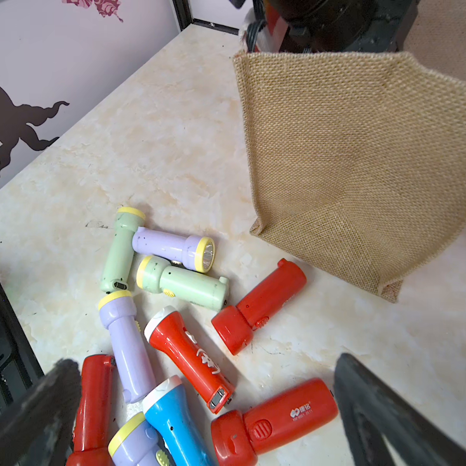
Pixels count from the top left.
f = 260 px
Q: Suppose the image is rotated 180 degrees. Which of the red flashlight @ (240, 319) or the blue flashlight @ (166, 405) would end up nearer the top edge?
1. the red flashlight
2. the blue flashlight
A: 2
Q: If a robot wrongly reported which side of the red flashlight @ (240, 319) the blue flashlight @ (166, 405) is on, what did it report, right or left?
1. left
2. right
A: 2
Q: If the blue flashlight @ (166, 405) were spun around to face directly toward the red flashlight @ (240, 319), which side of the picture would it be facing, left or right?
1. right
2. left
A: 1
